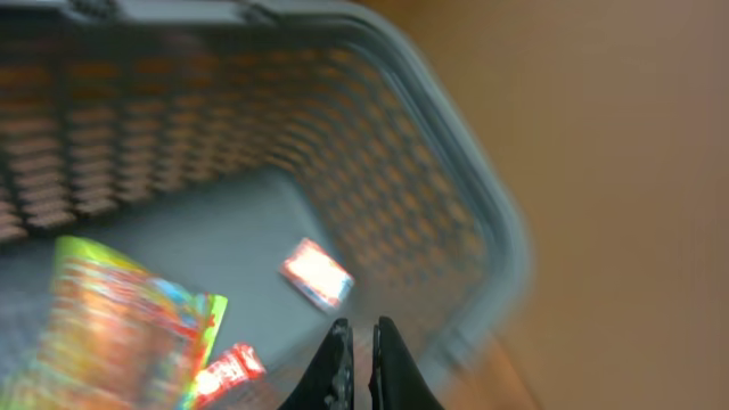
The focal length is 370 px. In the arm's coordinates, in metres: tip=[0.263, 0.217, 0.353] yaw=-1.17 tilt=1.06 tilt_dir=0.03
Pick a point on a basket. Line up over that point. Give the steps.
Basket: pixel (466, 154)
Going straight down, the gripper lands at: (169, 382)
Gap right in the picture ≈ 0.172 m
Gap up in the picture ≈ 0.185 m
Picture right, in the arm's axes = (cos(yaw), sin(yaw)) = (cos(-1.17), sin(-1.17)) = (0.390, -0.921)
Picture up, in the arm's axes = (-sin(yaw), cos(yaw)) = (0.921, 0.390)
Move = gap right × picture right + gap up × picture up = 0.172 × (0.390, -0.921) + 0.185 × (0.921, 0.390) = (0.237, -0.086) m
New position = tip + move = (0.263, 0.217) + (0.237, -0.086) = (0.500, 0.131) m
Distance to move = √(0.237² + (-0.086)²) = 0.252 m
Lined up already (within 0.02 m)? 0.252 ≥ 0.02, so no
